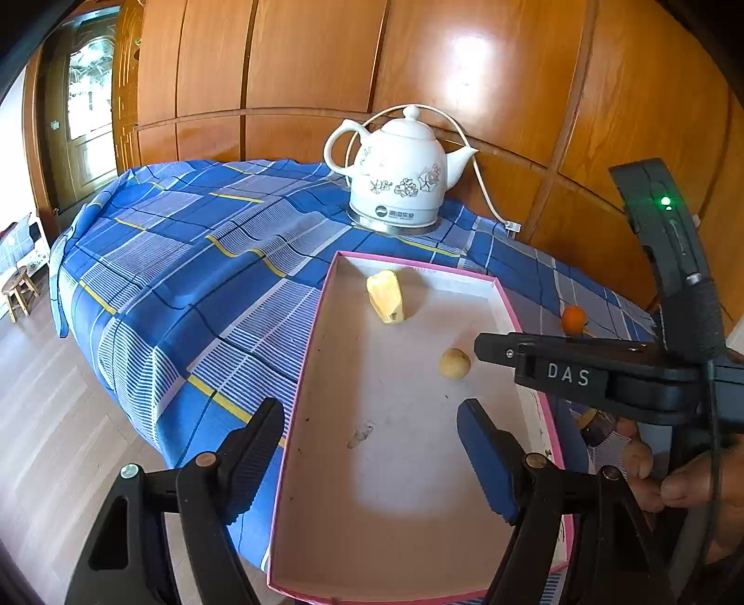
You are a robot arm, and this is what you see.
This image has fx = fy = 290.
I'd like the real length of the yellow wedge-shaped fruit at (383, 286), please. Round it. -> The maximum extent of the yellow wedge-shaped fruit at (383, 286) is roughly 5 centimetres.
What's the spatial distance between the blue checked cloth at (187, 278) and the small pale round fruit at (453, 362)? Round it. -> Measured point to point, the blue checked cloth at (187, 278) and the small pale round fruit at (453, 362) are 29 centimetres apart.
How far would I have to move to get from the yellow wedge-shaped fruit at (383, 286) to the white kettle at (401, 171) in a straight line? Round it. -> The yellow wedge-shaped fruit at (383, 286) and the white kettle at (401, 171) sit about 20 centimetres from each other.
